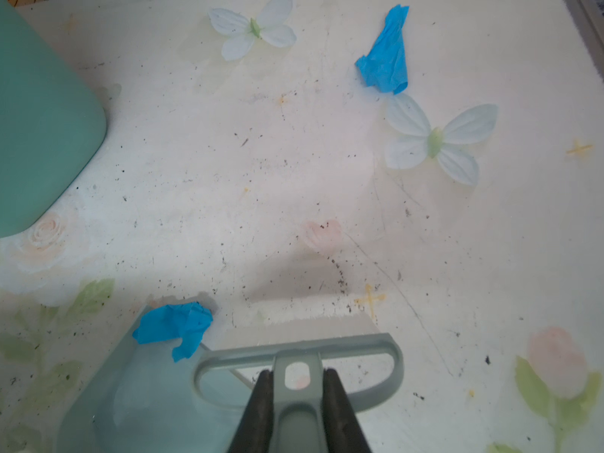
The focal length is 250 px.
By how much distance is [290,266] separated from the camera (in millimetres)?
226

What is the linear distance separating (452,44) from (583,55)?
120 mm

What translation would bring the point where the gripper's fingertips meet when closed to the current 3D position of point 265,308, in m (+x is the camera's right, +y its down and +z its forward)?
(-0.029, 0.012, 0.125)

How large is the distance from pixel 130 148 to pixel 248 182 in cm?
14.1

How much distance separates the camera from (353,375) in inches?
7.75

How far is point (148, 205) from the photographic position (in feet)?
0.835

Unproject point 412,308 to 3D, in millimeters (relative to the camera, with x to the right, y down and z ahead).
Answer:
(91, 64, 208)

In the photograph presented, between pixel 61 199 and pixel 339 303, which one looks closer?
pixel 339 303

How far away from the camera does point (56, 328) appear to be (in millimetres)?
226

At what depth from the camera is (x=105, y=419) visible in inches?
7.92

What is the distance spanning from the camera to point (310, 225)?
0.772 feet

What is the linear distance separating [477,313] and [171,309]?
0.831 feet

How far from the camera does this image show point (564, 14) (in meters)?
0.279

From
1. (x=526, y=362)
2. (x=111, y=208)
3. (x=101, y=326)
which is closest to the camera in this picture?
(x=526, y=362)

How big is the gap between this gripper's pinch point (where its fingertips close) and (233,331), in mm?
137

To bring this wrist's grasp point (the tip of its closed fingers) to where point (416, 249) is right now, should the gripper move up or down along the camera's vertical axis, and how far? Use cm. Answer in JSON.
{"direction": "up", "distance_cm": 3.6}

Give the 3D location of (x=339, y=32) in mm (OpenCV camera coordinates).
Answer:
(42, -205, 298)

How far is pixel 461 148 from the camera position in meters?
0.245

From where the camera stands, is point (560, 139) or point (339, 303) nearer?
point (339, 303)

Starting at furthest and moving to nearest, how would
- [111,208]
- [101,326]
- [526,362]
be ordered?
[111,208] → [101,326] → [526,362]

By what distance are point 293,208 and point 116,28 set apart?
32.8cm

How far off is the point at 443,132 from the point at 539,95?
98 mm

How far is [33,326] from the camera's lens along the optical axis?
22.9cm

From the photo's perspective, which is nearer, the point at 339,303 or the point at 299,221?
the point at 339,303

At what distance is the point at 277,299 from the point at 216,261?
6.7 cm

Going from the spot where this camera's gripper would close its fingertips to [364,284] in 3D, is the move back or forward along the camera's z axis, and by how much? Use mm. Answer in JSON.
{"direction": "forward", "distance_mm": 124}

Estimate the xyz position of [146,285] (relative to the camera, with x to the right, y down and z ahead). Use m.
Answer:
(-0.144, 0.052, 0.231)
